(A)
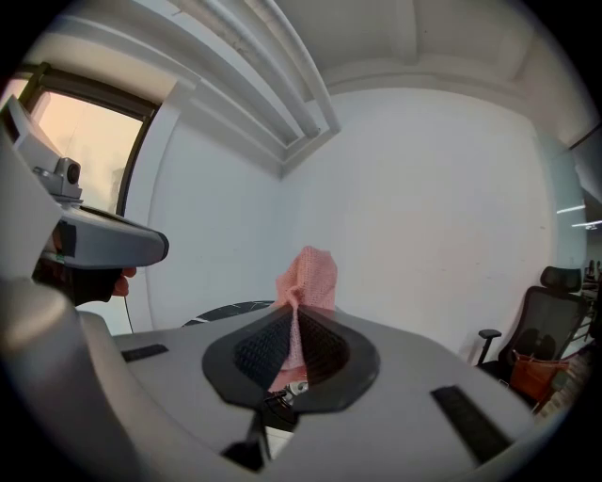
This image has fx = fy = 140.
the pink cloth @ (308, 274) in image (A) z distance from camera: 11.4 cm.
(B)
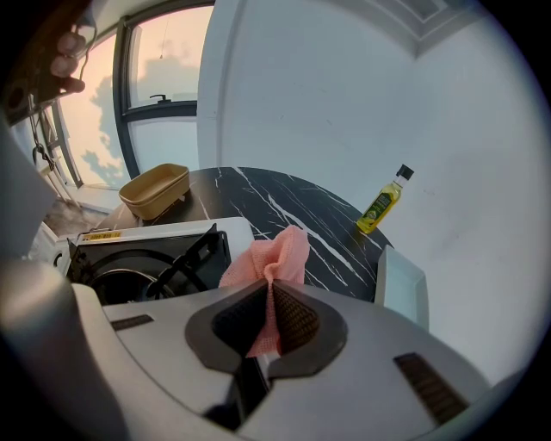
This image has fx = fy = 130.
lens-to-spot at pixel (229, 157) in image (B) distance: 67.4 cm.
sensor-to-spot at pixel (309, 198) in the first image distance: 111.9 cm.
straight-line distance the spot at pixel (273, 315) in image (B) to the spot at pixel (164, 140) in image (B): 130.3 cm.
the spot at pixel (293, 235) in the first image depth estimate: 117.6 cm.
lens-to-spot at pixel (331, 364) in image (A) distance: 6.4 cm.
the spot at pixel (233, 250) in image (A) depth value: 92.0 cm.
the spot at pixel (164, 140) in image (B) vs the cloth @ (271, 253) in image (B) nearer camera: The cloth @ (271, 253) in image (B).
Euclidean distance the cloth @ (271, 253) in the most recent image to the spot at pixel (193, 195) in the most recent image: 29.0 cm.
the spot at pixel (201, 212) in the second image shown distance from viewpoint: 26.6 cm.
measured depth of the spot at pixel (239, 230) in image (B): 15.3 cm.
